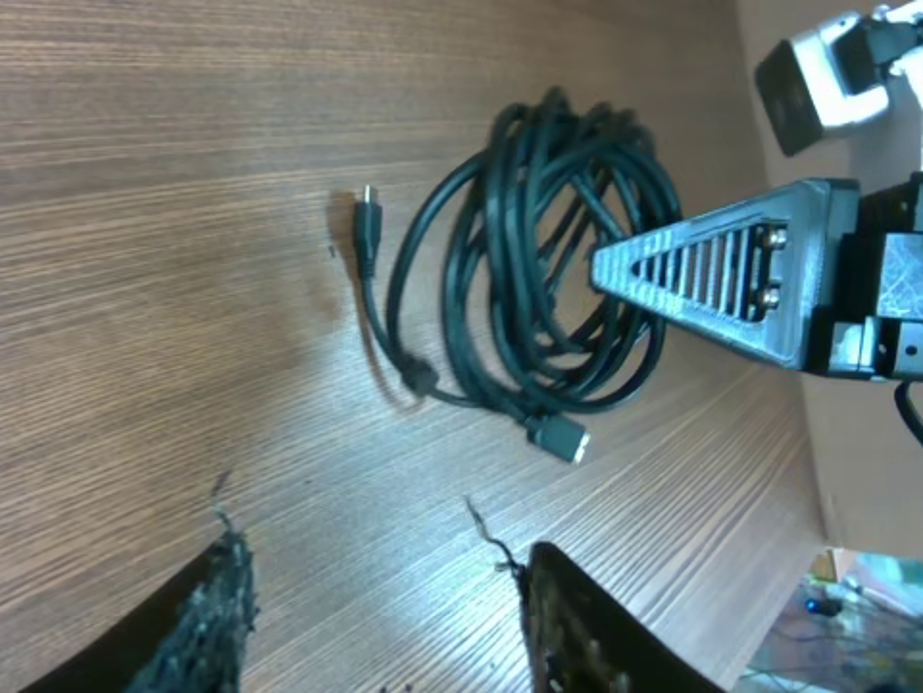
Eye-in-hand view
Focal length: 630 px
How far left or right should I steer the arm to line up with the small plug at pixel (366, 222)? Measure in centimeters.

left 1.6cm

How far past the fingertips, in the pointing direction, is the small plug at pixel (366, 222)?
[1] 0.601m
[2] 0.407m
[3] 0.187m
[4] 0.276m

[4]

